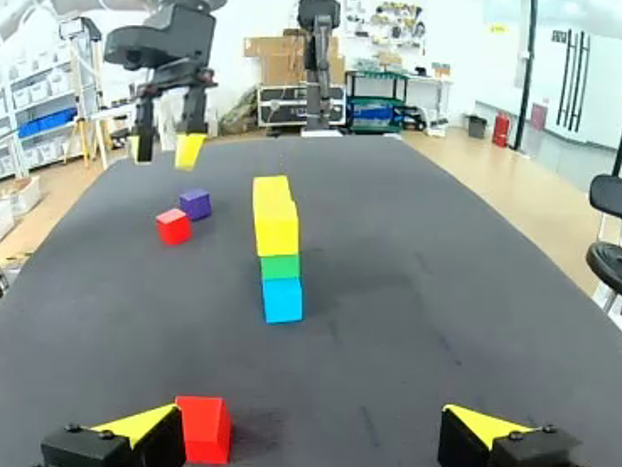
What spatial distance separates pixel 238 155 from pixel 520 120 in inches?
185.29

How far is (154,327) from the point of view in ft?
0.909

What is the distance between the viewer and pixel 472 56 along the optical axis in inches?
171.45

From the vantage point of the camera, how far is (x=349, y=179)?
1.877 feet

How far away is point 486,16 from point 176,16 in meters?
5.605

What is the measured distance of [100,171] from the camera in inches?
126.66

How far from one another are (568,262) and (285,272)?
225.3cm

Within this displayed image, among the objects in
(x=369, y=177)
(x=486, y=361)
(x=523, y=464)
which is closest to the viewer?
(x=523, y=464)

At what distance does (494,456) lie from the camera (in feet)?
0.194

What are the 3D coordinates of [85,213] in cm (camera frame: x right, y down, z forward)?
(-36.4, -4.6, 49.4)

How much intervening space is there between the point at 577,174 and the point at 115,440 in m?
4.528

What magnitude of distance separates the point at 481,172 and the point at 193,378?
346.1cm

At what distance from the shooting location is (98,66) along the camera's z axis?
3.419m

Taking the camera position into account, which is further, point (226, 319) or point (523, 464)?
point (226, 319)

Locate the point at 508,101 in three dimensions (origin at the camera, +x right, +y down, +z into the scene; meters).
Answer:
(2.714, -1.960, 4.238)

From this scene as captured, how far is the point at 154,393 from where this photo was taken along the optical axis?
0.217m

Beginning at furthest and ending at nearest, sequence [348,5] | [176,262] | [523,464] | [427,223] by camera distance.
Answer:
[348,5], [427,223], [176,262], [523,464]

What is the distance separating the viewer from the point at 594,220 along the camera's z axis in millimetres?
2422

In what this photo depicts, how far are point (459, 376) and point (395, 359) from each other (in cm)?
5.1

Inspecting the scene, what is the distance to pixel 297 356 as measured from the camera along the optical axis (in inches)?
9.91

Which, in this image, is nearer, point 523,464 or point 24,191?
point 523,464

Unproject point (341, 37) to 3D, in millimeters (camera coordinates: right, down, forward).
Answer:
(355, -2519, 4050)

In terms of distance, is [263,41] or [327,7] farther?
[263,41]
